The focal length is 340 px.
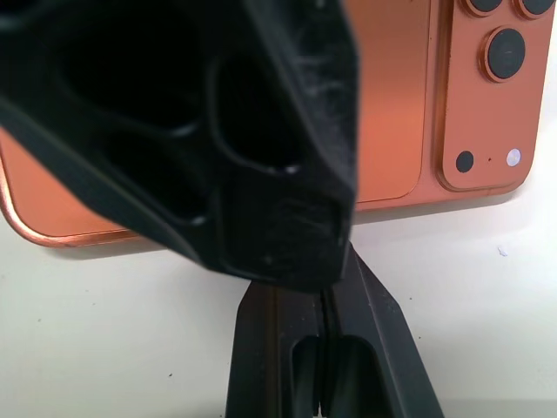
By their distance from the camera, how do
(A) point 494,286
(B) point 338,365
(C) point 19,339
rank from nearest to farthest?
(B) point 338,365, (C) point 19,339, (A) point 494,286

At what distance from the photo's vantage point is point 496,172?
0.127 m

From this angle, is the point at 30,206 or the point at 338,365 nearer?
the point at 338,365

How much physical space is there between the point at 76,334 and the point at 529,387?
15.0 centimetres

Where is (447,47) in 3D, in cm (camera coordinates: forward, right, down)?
(11.2, 5.7, -5.3)

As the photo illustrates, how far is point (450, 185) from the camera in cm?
12.3

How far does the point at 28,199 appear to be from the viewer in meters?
0.098

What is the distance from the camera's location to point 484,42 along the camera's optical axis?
4.45 inches

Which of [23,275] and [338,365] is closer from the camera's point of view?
[338,365]

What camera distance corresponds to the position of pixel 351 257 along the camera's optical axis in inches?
3.01

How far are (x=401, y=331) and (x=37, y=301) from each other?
0.323 feet

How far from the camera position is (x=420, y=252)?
12.5 centimetres

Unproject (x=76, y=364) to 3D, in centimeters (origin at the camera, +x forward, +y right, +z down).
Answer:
(9.6, -5.6, 4.4)

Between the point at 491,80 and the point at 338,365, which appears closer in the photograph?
the point at 338,365

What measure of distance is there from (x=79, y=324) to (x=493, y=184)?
0.487ft

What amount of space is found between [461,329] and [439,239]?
3.2cm

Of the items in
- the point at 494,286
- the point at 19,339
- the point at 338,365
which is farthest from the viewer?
the point at 494,286

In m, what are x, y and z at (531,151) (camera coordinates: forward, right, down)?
(0.129, 0.097, -0.021)

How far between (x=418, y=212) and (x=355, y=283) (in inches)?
2.83

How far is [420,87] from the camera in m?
0.116

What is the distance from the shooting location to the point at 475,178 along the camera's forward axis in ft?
0.410

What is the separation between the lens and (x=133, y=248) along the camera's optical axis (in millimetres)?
106

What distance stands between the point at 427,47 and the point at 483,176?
0.167 feet
